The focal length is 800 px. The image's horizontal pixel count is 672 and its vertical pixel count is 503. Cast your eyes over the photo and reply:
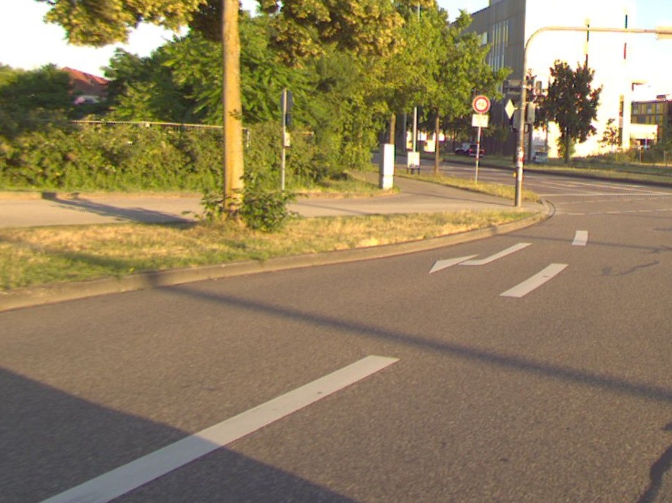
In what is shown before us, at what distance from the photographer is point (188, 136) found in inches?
979

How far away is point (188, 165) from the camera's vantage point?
82.2 ft

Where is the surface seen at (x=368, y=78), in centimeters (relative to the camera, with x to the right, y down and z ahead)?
(133, -690, 3321)

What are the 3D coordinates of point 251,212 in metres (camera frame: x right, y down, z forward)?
(-1.28, -0.61, 13.24)

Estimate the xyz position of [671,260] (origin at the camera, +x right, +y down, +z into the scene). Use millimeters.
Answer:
(4881, 164, 11181)

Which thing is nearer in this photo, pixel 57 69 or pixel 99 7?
pixel 99 7

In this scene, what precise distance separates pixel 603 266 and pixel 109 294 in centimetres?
621

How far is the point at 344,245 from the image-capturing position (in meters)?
12.0

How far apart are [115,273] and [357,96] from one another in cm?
2501

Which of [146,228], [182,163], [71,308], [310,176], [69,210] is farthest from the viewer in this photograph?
[310,176]

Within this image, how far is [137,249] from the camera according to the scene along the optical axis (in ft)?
36.8

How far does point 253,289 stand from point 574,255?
5.37 meters

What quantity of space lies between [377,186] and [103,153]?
27.1ft

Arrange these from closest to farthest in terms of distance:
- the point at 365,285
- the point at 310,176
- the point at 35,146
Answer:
the point at 365,285 < the point at 35,146 < the point at 310,176

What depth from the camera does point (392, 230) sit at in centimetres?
1415

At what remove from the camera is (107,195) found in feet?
62.2

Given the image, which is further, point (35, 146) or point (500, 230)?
point (35, 146)

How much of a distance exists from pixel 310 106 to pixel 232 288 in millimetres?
20935

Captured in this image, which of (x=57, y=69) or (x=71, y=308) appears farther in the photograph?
(x=57, y=69)

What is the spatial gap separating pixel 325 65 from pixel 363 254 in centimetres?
1977

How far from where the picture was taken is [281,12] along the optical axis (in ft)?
45.0

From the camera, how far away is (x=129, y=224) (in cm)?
1437

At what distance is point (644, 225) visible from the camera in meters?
17.2
